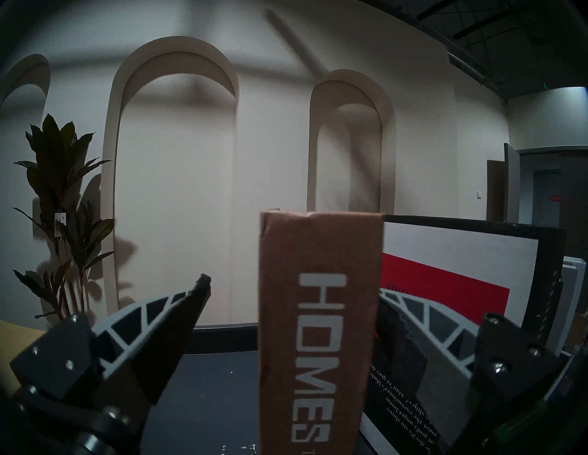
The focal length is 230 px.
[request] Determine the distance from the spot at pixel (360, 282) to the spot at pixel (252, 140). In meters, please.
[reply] 1.48 m.
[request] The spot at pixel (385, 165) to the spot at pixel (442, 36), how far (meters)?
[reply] 1.83 m.
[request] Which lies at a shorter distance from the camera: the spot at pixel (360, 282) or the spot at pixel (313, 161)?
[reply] The spot at pixel (360, 282).
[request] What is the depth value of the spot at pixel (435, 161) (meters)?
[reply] 1.92 m.
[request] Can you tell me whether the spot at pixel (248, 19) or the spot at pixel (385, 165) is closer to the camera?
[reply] The spot at pixel (248, 19).
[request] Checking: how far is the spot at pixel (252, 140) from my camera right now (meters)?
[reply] 1.41 m.
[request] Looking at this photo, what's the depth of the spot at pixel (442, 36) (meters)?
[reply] 1.93 m.
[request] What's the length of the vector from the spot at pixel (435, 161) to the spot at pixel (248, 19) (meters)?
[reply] 1.93 m.
